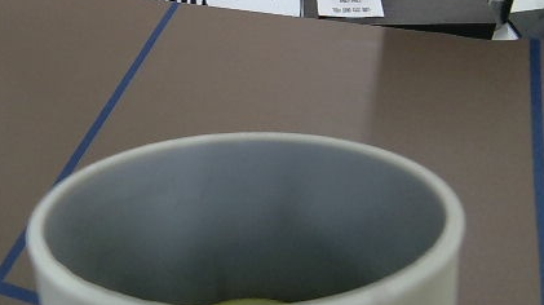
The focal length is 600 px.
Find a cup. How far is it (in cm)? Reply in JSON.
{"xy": [336, 230], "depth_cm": 14.2}
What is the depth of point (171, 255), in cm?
15.0
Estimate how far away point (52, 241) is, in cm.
12.2
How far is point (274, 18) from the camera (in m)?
0.69
